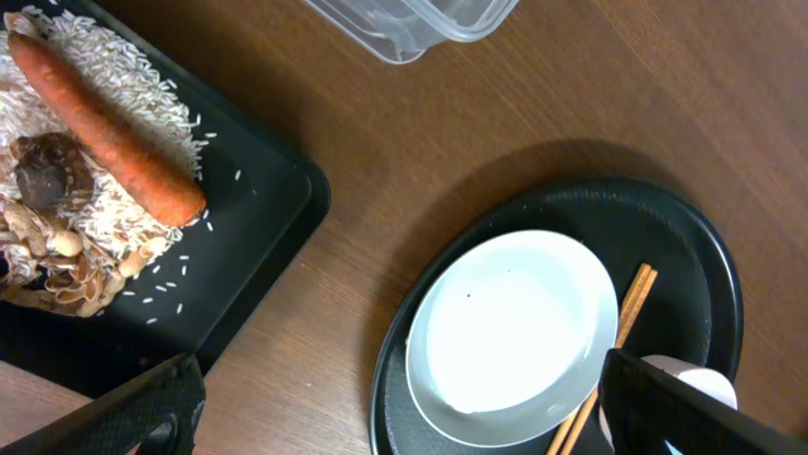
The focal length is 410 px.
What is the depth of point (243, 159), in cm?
26.5
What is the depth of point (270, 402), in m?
0.308
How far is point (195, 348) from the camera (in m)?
0.283
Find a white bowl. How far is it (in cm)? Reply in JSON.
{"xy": [514, 329], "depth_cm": 34.4}
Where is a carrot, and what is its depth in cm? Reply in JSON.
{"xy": [164, 190], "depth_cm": 22.7}
